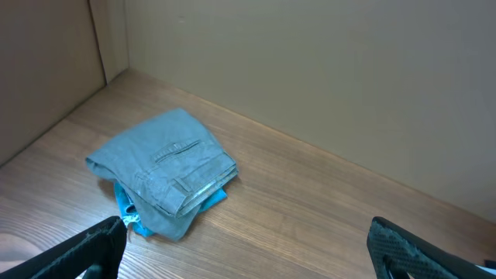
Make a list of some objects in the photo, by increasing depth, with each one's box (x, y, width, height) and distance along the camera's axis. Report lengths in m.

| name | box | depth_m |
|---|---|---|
| bright blue cloth | [114, 183, 113, 54] | 0.501 |
| folded blue denim shorts | [86, 108, 152, 132] | 0.543 |

